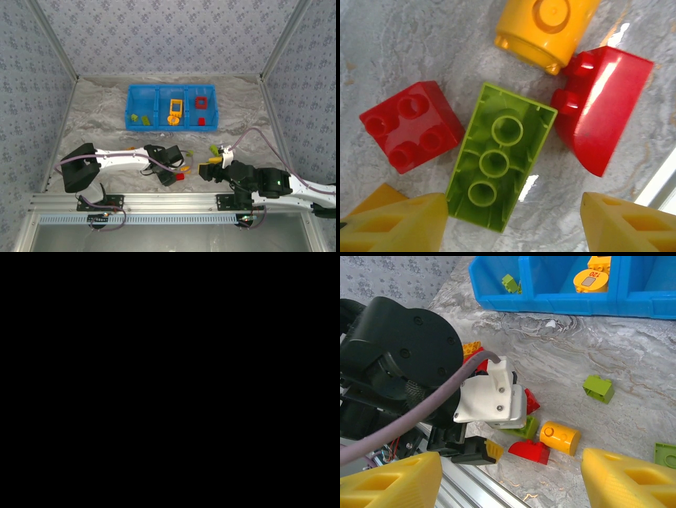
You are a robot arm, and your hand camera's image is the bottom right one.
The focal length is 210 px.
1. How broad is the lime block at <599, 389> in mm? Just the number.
42
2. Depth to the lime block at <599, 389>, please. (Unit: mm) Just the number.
260
